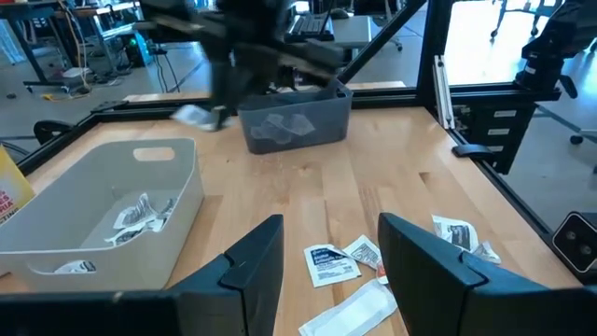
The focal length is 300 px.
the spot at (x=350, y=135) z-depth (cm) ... 55.9
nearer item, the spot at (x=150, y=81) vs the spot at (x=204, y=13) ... spot at (x=204, y=13)
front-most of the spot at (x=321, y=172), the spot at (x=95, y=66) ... spot at (x=321, y=172)
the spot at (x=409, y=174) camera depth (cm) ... 44.5
